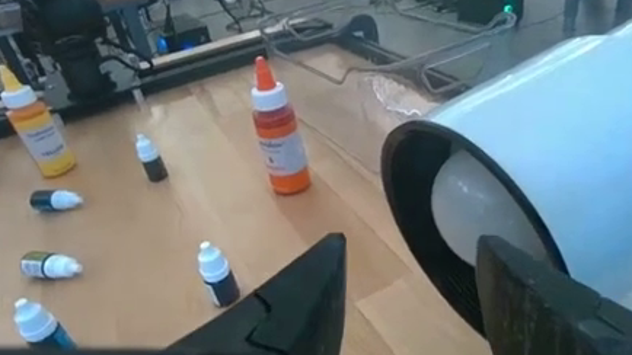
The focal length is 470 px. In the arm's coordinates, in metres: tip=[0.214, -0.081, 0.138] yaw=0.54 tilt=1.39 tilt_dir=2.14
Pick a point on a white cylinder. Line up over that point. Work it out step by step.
White cylinder: pixel (623, 121)
Where the gripper would land: below the image
Offset right in the image ≈ 0.078 m
Offset up in the image ≈ 0.065 m
Image right, in the arm's axes = (cos(yaw), sin(yaw)) = (cos(0.54), sin(0.54)) = (0.858, 0.514)
Image up, in the arm's axes = (-sin(yaw), cos(yaw)) = (-0.514, 0.858)
Move = offset right * image right + offset up * image up = 0.078 * (0.858, 0.514) + 0.065 * (-0.514, 0.858) = (0.034, 0.096) m
New position = tip + move = (0.214, -0.081) + (0.034, 0.096) = (0.248, 0.015) m
Distance to move = sqrt(0.034^2 + 0.096^2) = 0.102 m
Lined up to begin with (within 0.02 m)? 0.102 >= 0.02, so no
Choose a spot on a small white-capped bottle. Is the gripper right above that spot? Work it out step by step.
Small white-capped bottle: pixel (41, 330)
Where the gripper would land: below the image
Offset right in the image ≈ -0.221 m
Offset up in the image ≈ 0.106 m
Image right, in the arm's axes = (cos(yaw), sin(yaw)) = (cos(0.54), sin(0.54)) = (0.858, 0.514)
Image up, in the arm's axes = (-sin(yaw), cos(yaw)) = (-0.514, 0.858)
Move = offset right * image right + offset up * image up = -0.221 * (0.858, 0.514) + 0.106 * (-0.514, 0.858) = (-0.244, -0.023) m
New position = tip + move = (0.214, -0.081) + (-0.244, -0.023) = (-0.030, -0.104) m
Distance to move = sqrt((-0.244)^2 + (-0.023)^2) = 0.245 m
Lined up (within 0.02 m)? 0.245 >= 0.02, so no
